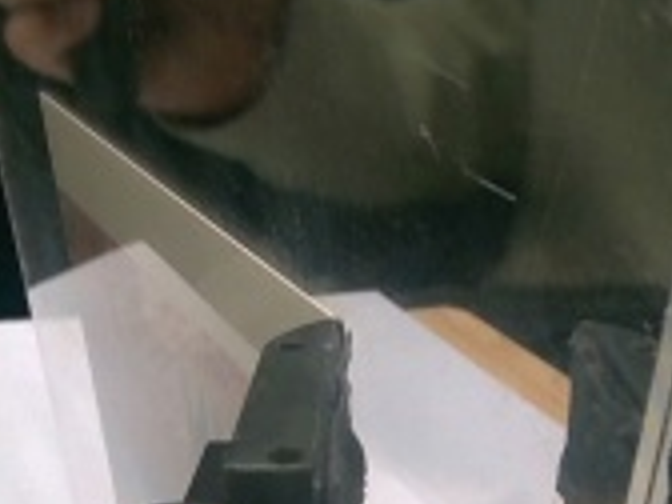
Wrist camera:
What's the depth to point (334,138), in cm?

In this image, the depth of point (334,138) is roughly 9.7cm.

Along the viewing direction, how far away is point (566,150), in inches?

Point (566,150) appears at a camera distance of 2.8in.

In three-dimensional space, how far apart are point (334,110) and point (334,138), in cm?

distance from point (334,110) to point (334,138) is roughly 0.3cm

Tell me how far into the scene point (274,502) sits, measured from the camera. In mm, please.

From the viewpoint of this photo, point (274,502) is 72mm away.

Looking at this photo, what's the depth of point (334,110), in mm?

Along the camera's viewing axis, point (334,110) is 96mm out.

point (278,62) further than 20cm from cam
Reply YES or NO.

NO

